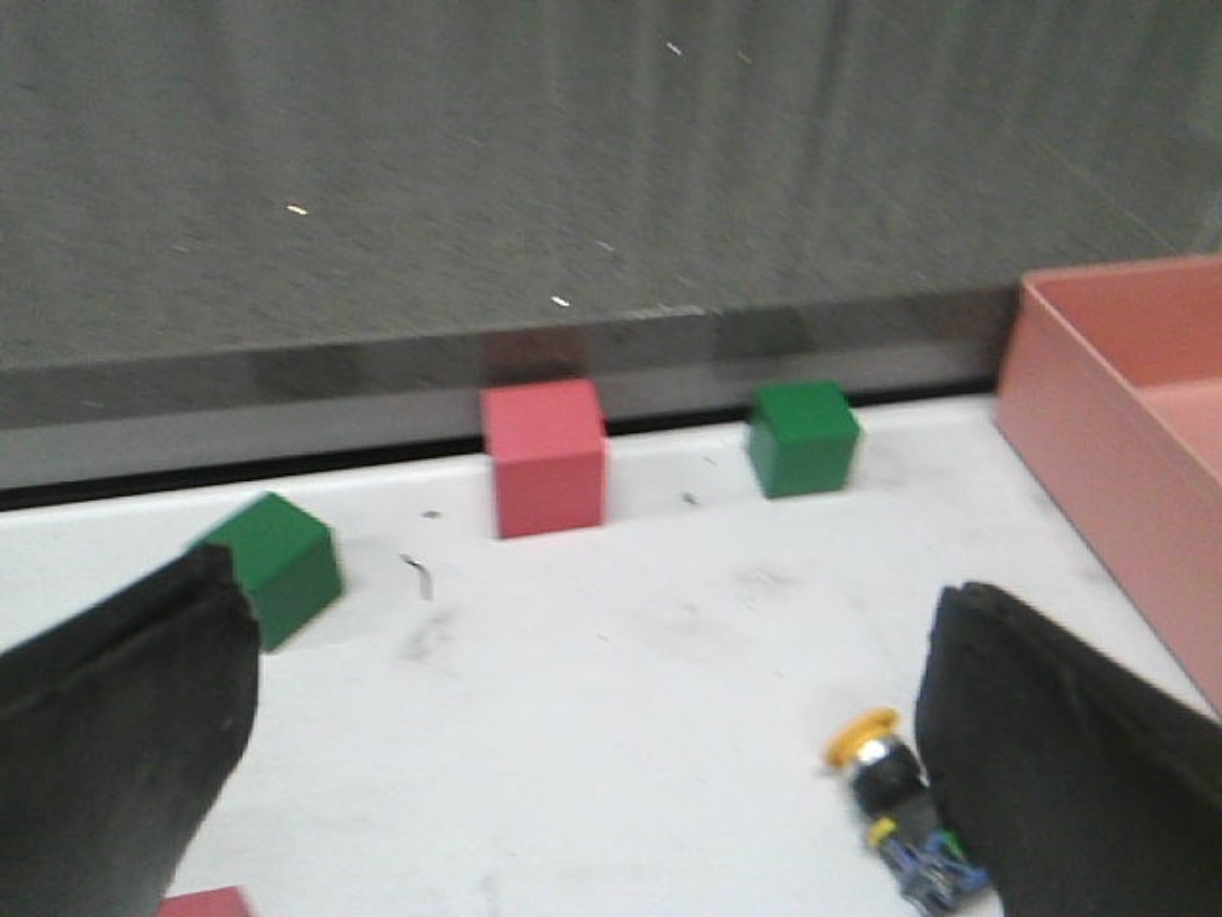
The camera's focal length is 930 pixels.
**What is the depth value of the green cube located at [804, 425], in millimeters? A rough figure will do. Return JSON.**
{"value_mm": 514}

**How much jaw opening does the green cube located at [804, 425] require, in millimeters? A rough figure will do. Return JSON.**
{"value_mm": 62}

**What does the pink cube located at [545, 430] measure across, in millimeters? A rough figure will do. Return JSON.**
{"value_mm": 58}

